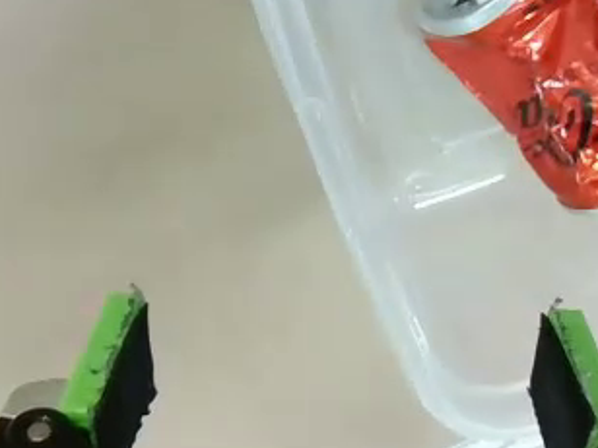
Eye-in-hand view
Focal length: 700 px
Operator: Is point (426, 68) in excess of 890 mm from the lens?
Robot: no
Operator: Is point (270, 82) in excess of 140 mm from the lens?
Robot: yes
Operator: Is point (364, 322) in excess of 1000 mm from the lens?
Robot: no
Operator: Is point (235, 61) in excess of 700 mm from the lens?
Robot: no
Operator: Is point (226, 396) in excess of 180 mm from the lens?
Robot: yes
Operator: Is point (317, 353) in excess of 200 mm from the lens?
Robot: yes
